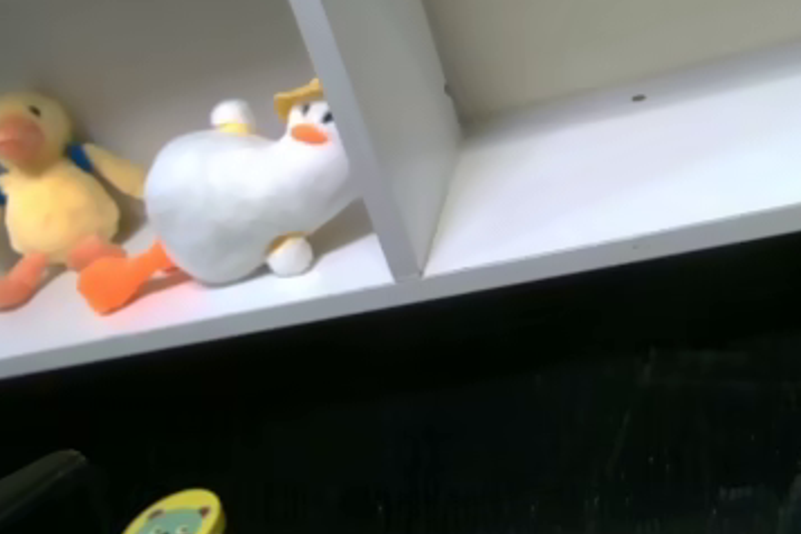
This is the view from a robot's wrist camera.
lateral correction for the yellow plush duck at pixel (45, 191)	left by 25 cm
the yellow plush duck at pixel (45, 191) forward distance from tips along the tool axis	33 cm
